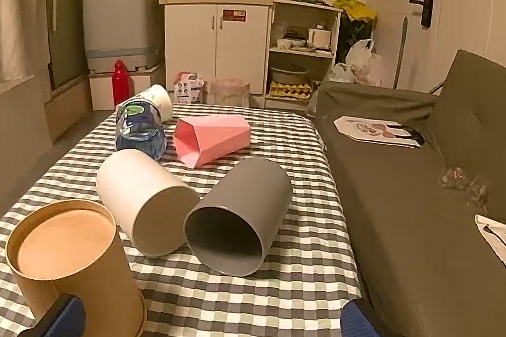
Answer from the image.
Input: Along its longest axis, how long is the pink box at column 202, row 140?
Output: 108 mm
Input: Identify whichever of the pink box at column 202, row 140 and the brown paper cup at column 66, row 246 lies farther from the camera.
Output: The pink box
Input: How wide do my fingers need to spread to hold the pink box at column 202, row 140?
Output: 59 mm
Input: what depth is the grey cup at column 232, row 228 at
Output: 299 mm
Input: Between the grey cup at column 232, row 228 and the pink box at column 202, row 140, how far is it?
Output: 138 mm
